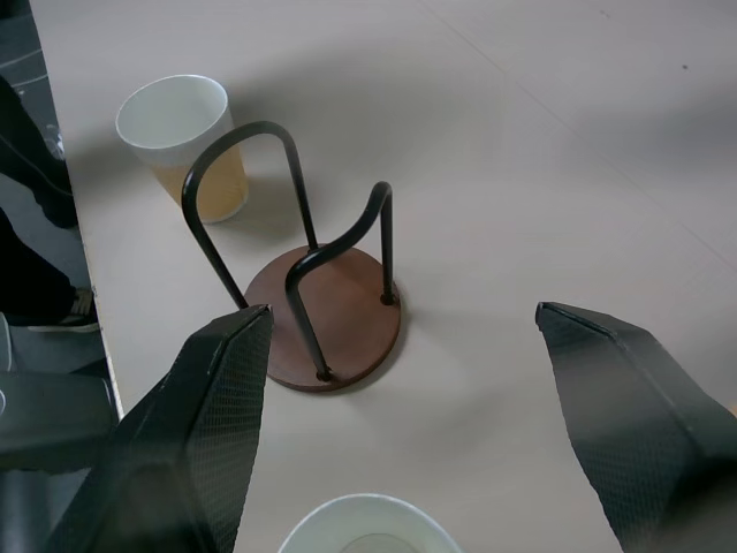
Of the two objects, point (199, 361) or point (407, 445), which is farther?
point (407, 445)

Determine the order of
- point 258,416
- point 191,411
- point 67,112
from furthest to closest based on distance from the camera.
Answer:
point 67,112
point 258,416
point 191,411

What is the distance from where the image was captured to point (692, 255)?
0.307m

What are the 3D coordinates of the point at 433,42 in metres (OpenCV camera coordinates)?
(0.071, -0.236, 0.455)

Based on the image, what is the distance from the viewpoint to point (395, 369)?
10.86 inches

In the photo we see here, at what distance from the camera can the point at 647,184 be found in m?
0.341

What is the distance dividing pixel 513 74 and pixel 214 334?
427mm

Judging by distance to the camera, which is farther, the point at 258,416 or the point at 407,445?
the point at 407,445

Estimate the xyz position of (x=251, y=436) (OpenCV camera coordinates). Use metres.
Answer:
(-0.020, 0.029, 0.082)

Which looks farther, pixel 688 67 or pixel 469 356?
pixel 688 67

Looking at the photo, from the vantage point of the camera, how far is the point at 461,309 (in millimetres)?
293

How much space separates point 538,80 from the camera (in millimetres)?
412

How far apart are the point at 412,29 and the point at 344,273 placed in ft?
1.012

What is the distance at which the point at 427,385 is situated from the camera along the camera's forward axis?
0.885 ft

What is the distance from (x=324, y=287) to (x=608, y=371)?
0.782 ft

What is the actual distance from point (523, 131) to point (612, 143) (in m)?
0.070

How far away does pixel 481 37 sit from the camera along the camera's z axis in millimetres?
455

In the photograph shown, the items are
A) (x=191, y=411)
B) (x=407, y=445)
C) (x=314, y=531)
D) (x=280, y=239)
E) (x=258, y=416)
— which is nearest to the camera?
(x=191, y=411)

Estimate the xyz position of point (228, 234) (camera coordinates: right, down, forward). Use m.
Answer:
(-0.101, -0.031, 0.340)

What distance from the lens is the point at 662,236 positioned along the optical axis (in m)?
0.316

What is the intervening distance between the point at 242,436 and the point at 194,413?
1.8 centimetres

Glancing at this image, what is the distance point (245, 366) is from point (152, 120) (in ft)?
0.940

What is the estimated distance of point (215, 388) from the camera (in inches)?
2.63
